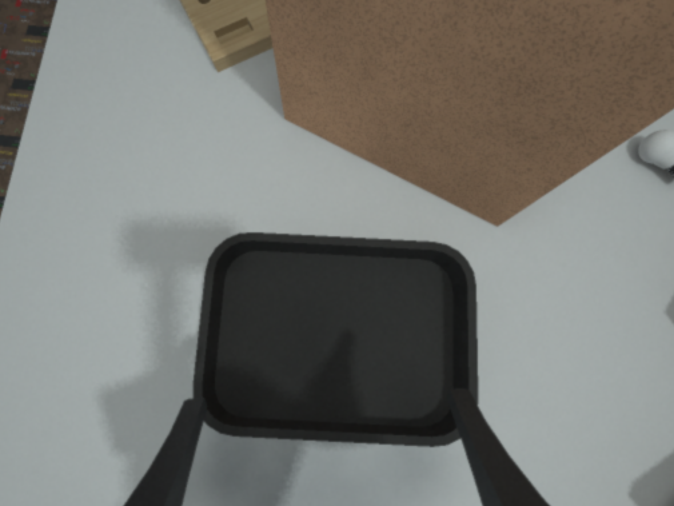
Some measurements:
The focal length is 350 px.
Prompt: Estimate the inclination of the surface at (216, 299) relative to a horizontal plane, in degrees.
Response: 87

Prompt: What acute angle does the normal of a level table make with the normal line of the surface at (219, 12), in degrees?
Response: 0

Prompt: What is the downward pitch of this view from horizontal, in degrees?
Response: 75

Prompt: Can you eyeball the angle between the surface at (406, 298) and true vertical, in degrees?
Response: 90

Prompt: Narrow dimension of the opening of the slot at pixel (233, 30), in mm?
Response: 11

